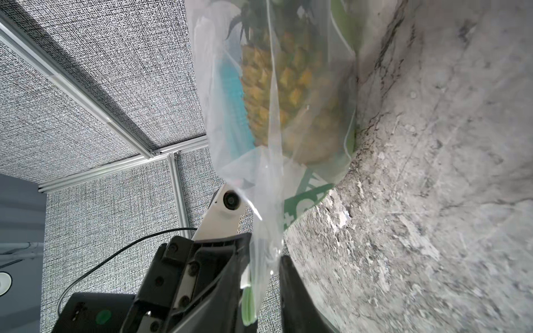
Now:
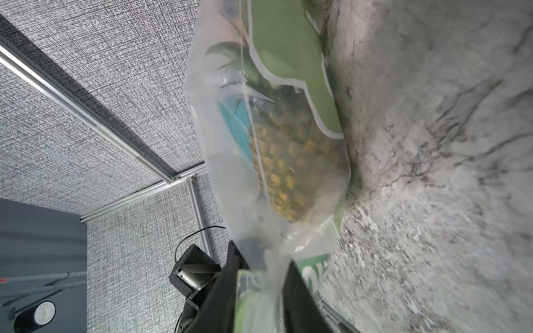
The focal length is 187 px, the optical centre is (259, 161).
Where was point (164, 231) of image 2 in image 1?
[138, 210]
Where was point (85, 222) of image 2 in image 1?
[44, 192]
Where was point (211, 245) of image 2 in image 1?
[191, 228]
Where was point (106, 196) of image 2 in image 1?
[71, 165]
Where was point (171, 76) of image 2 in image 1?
[156, 26]
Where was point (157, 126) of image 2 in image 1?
[136, 88]
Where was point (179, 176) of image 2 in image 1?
[160, 152]
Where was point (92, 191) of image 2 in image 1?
[52, 158]
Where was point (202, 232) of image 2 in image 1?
[182, 215]
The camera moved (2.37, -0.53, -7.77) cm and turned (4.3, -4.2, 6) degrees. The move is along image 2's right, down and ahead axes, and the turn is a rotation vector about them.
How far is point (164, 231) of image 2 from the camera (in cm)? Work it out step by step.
Match in image 1: (138, 210)
Lens distortion: small
Corrected for the turn = (138, 210) rotated by (-4.3, 4.2, -6) degrees = (160, 234)
Parallax in x = 160 − 164 = -4 px, too small to triangulate
Estimated depth ≈ 91.5 cm
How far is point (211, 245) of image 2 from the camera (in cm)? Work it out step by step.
Match in image 1: (191, 228)
Lens distortion: small, but non-square pixels can throw off triangulation
Estimated depth ≈ 87.8 cm
